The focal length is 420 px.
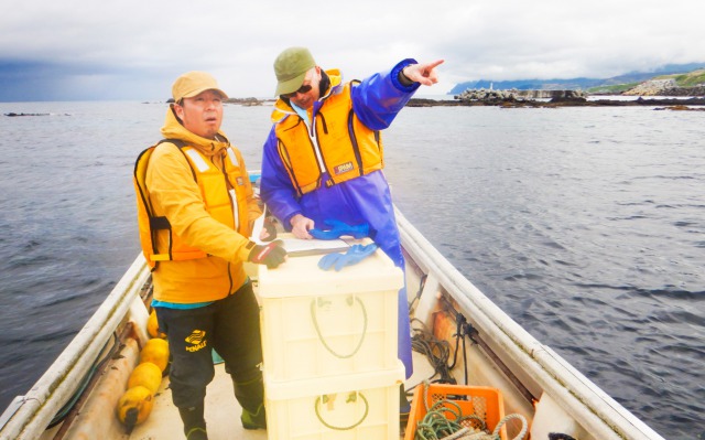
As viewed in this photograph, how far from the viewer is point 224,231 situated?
2092mm

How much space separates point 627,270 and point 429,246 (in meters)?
7.25

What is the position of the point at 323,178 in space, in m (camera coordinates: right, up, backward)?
(-0.20, 0.29, -2.86)

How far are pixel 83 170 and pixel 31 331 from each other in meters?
20.8

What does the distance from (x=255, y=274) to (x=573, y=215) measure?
12.5 meters

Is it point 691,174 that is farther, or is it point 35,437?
point 691,174

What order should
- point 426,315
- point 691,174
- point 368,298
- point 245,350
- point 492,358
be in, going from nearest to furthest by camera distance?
point 368,298 → point 245,350 → point 492,358 → point 426,315 → point 691,174

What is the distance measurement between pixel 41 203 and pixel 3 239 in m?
5.23

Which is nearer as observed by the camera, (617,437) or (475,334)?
(617,437)

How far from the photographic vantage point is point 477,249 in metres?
11.7

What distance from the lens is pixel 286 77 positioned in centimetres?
262

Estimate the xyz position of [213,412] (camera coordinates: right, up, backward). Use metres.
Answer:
(-1.12, -1.56, -3.36)

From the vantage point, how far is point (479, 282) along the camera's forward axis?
9.70 metres

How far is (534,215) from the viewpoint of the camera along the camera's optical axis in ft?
47.6

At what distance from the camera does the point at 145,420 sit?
3.22 meters

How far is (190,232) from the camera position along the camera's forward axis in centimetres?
211

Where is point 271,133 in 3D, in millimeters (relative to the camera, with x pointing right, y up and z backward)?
(-584, 619, -3002)

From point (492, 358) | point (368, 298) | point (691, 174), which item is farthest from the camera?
point (691, 174)

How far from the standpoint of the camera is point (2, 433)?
214 cm

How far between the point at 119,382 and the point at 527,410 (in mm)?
3120

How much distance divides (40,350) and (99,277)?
10.5 feet

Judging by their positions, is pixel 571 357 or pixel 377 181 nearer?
pixel 377 181

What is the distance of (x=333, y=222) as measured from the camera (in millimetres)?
2715
